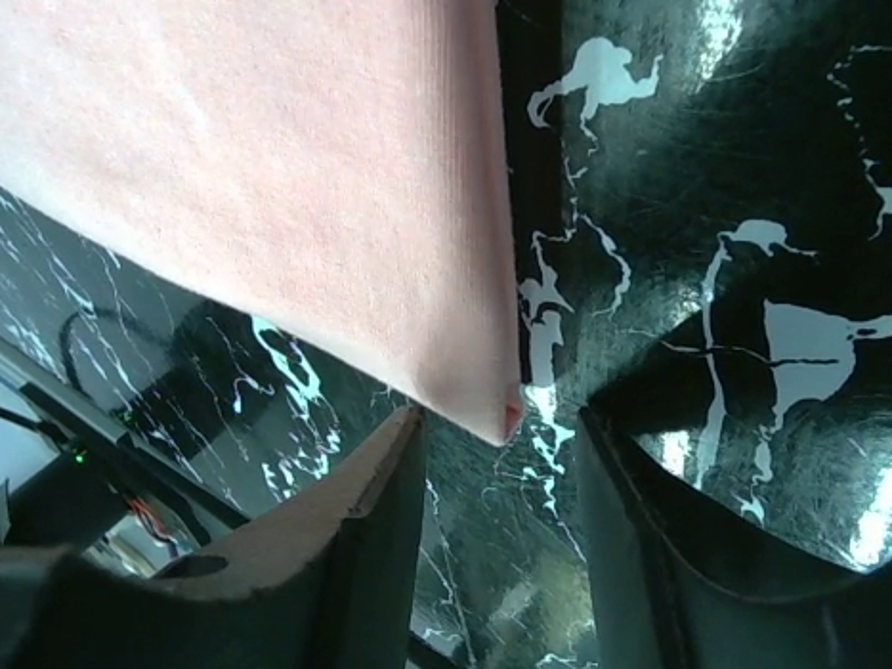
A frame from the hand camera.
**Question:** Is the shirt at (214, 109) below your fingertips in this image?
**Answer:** no

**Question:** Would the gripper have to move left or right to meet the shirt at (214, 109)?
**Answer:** left

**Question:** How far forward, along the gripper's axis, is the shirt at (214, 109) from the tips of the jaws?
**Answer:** 26 mm

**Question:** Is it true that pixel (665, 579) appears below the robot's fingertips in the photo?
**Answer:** yes

